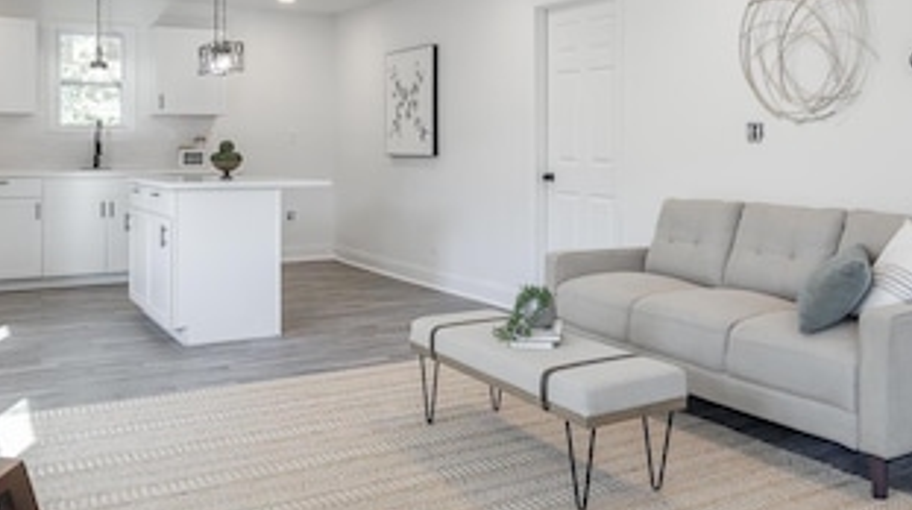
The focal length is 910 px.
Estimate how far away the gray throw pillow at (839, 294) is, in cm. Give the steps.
Endpoints: (798, 329), (871, 256)
Actual size ~ 37.2 cm
Size in the image = sqrt((871 - 798)**2 + (329 - 256)**2) = 103 px
Depth = focal length * actual size / size in the image = 910 * 37.2 / 103 = 328.7 cm
